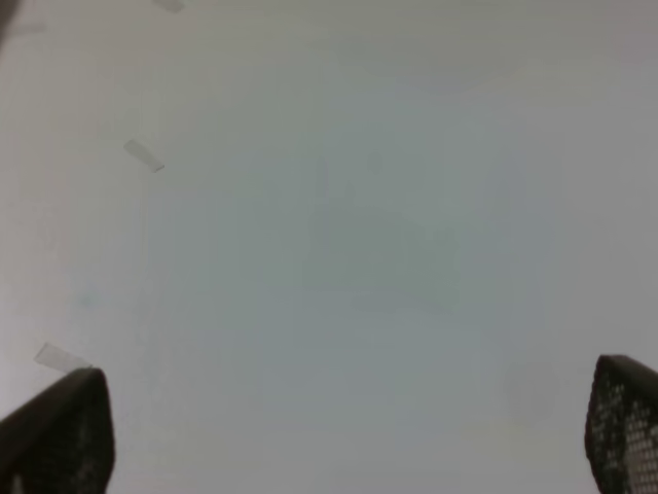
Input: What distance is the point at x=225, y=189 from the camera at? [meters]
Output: 0.401 m
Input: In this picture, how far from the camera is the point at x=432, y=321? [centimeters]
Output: 37.3 cm
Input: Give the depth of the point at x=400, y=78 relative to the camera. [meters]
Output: 0.461 m
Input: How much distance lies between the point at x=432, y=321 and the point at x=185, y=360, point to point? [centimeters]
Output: 14.4 cm
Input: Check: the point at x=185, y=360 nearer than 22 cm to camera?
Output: No
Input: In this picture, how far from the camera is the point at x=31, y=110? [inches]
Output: 16.2 in
